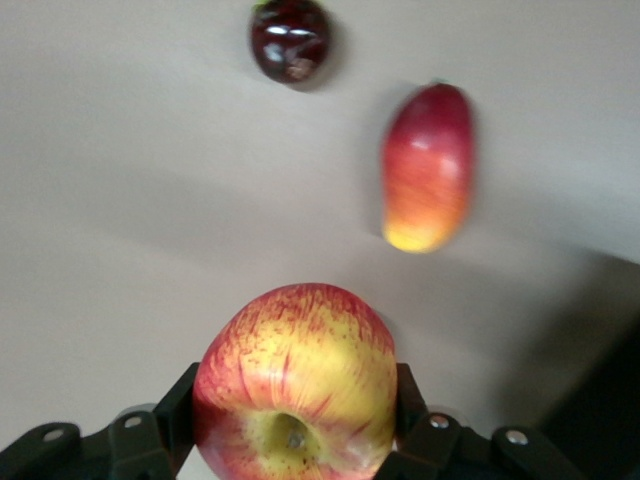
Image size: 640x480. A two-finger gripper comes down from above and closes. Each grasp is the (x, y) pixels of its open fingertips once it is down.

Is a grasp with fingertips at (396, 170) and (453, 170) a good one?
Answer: No

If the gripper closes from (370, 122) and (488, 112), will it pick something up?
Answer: Yes

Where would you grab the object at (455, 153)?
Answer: [[368, 171], [483, 169]]

